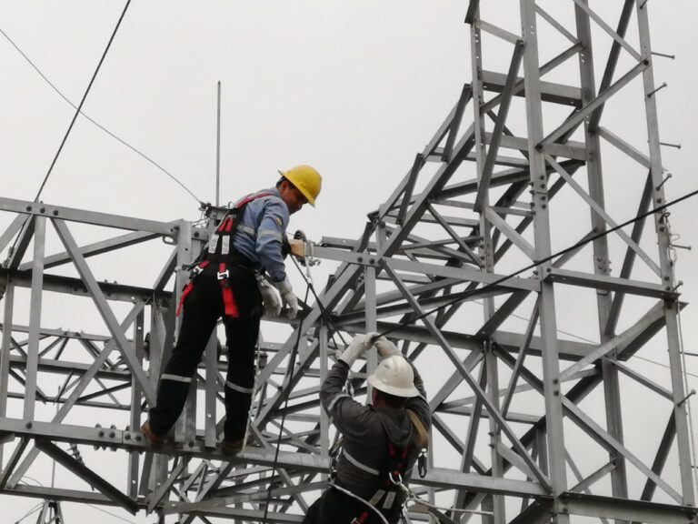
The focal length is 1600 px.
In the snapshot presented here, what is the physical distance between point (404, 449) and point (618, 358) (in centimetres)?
457

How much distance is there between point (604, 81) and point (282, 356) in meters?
4.77

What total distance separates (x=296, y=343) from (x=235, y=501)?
2.30 meters

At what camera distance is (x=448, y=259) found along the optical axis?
18.6 meters

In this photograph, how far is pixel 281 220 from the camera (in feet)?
43.4

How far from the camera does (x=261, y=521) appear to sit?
56.5ft

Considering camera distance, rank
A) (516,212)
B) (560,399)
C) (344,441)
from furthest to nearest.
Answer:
1. (516,212)
2. (560,399)
3. (344,441)

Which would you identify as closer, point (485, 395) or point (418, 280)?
point (485, 395)

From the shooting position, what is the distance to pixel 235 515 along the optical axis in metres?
16.4

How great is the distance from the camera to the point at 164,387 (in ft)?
42.9

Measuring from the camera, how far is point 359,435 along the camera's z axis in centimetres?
1215

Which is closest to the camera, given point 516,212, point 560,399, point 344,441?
point 344,441

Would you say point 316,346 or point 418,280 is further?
point 418,280

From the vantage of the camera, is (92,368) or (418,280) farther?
(418,280)

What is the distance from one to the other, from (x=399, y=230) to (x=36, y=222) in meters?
4.36

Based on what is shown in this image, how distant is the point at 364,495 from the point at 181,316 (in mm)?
2326

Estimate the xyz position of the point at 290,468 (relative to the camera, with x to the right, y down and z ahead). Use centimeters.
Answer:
(-51, 179, 1388)

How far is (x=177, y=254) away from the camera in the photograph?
549 inches

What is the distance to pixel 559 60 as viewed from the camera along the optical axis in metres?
16.8

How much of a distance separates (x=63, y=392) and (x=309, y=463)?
7.06m

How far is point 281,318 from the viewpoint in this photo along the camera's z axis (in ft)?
48.6

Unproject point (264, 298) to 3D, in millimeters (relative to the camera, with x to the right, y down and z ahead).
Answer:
(-701, 307, 13336)

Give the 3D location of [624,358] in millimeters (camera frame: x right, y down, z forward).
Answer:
(2788, 978, 16172)
